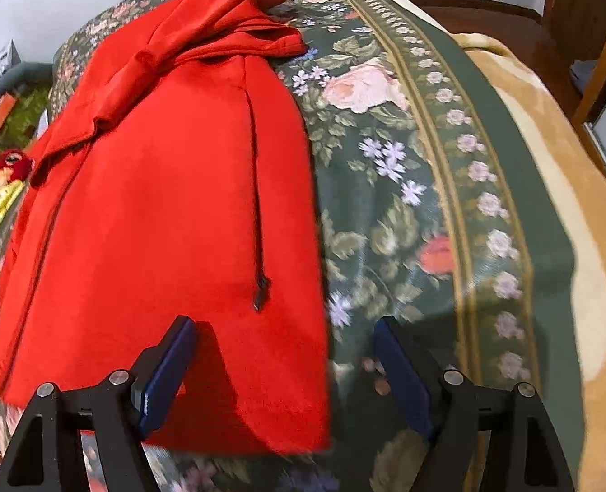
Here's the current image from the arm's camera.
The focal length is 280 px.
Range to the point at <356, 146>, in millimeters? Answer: 145 millimeters
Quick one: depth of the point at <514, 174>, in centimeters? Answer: 10.5 centimeters
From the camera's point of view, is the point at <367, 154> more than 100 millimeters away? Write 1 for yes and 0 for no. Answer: 1
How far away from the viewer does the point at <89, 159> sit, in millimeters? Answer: 183 millimeters
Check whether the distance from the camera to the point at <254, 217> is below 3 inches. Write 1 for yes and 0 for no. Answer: 0
